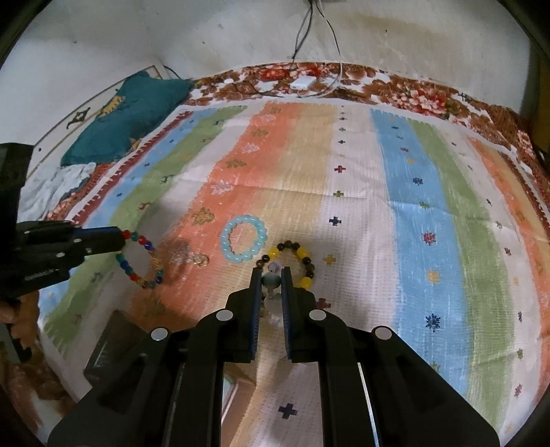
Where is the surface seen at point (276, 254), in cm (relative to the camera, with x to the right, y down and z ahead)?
(0.3, 3.6, 25.4)

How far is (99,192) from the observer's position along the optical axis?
0.427 meters

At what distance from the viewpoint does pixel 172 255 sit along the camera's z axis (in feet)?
0.889

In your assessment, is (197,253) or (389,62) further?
(389,62)

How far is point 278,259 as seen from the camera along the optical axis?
253mm

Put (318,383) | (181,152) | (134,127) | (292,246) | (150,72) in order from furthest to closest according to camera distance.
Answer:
(150,72)
(134,127)
(181,152)
(292,246)
(318,383)

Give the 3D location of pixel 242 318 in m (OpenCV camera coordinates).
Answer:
(-0.013, 0.037, 0.079)

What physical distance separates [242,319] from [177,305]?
18.7 centimetres

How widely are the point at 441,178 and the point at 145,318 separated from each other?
1.751 ft

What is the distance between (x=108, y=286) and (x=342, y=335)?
1.089ft

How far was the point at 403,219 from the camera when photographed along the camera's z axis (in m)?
0.260

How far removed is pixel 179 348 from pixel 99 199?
546 millimetres

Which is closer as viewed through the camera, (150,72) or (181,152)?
(181,152)

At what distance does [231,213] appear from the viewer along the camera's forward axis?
0.310 m

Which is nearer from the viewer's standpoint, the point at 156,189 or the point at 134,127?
the point at 156,189

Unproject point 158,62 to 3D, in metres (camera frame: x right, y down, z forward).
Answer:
(-0.686, -0.963, 0.827)

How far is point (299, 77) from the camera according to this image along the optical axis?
0.723 metres

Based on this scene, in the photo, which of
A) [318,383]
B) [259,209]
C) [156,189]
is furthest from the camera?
[156,189]

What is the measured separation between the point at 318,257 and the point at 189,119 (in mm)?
646

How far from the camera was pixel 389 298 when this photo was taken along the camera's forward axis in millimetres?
196

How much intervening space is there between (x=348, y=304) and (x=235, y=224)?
181mm

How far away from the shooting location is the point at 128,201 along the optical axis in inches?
14.66

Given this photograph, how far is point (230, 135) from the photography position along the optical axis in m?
0.482
